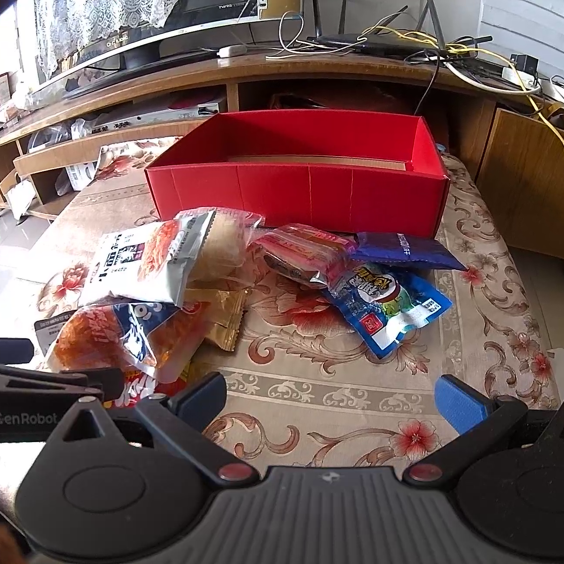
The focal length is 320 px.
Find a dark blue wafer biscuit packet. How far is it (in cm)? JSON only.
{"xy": [395, 249], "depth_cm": 22.7}
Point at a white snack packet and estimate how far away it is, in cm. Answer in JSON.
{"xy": [145, 263], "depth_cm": 19.3}
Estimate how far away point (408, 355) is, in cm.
21.8
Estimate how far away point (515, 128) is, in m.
0.359
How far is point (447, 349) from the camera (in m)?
0.221
